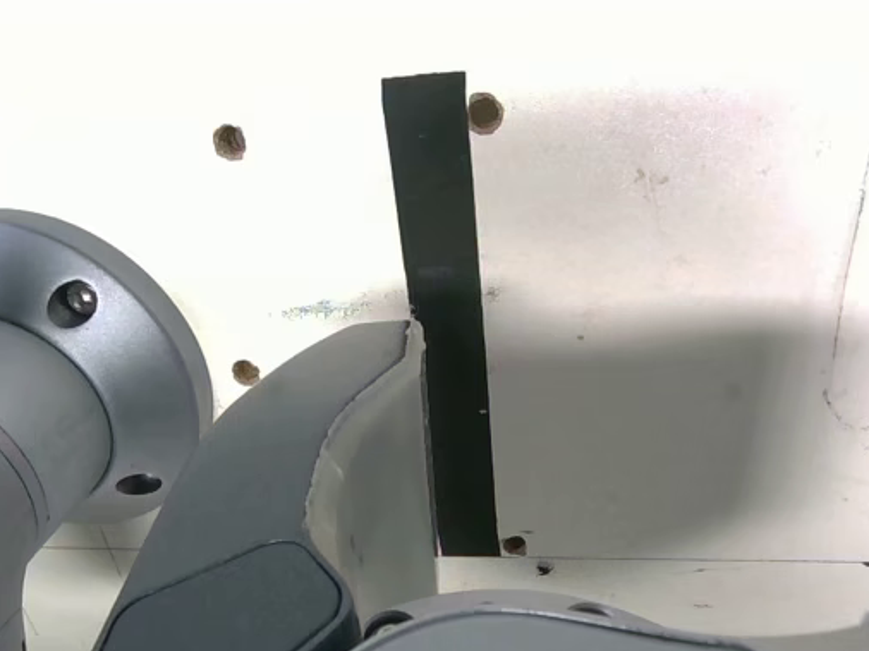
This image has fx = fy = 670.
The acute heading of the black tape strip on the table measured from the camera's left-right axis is 84 deg.
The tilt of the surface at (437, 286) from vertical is 90 deg.
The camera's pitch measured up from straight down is 25 deg.
